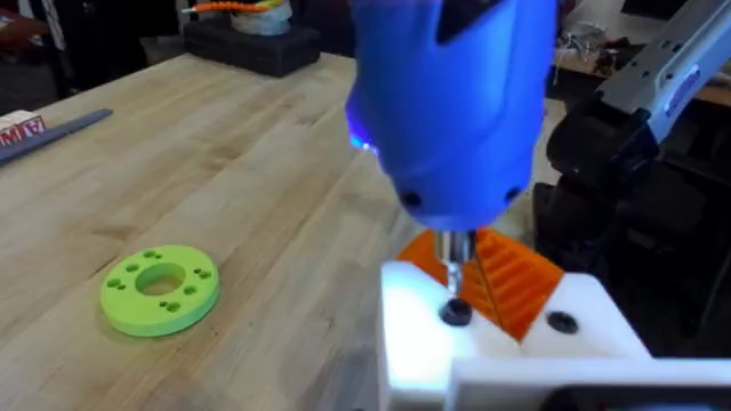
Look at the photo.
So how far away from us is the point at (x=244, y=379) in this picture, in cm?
~30.0 cm
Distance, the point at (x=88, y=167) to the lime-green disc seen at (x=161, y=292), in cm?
~24.8 cm
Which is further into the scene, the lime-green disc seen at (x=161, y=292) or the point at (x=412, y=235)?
the point at (x=412, y=235)
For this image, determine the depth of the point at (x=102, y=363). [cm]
~29.8 cm
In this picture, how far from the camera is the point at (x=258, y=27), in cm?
~80.1 cm
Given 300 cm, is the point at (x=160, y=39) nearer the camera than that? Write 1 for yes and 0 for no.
1
